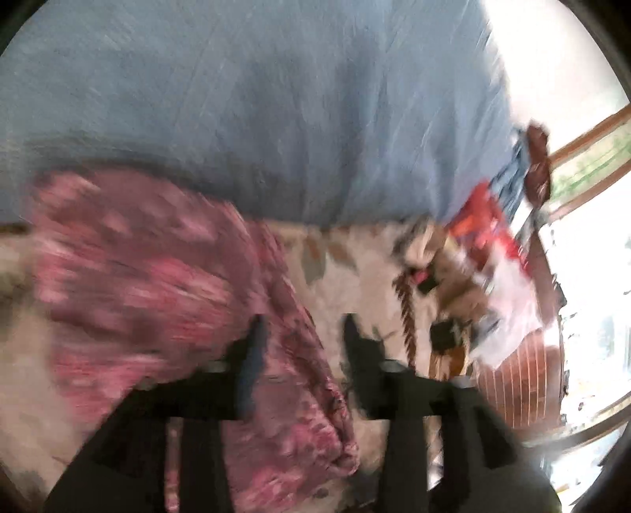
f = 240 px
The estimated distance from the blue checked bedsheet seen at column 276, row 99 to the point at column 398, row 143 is 16.3 cm.
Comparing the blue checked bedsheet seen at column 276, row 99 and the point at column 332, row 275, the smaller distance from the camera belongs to the blue checked bedsheet seen at column 276, row 99.
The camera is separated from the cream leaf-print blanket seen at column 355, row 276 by 33.8 cm.
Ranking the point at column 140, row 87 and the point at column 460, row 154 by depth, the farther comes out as the point at column 460, row 154.
